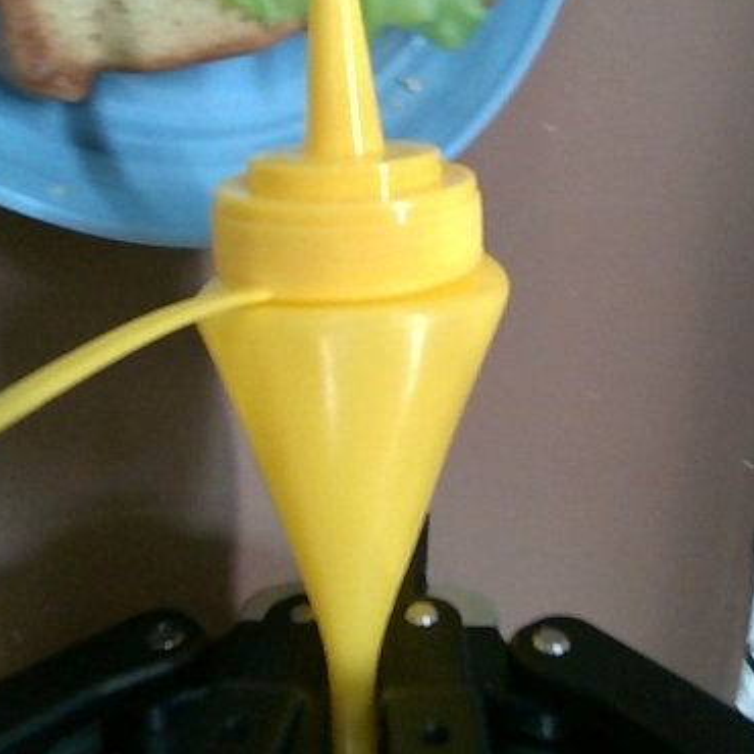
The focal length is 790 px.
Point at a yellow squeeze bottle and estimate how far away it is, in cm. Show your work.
Position in the image: (349, 369)
Edges: (224, 314), (471, 385)
Apparent size = sqrt((471 - 224)^2 + (385 - 314)^2) = 257 px
True size: about 3.4 cm
Distance from the camera = focal length * true size / apparent size = 790 * 3.4 / 257 = 10.5 cm
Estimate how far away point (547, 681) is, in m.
0.102
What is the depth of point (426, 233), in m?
0.101
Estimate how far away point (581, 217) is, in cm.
28.6
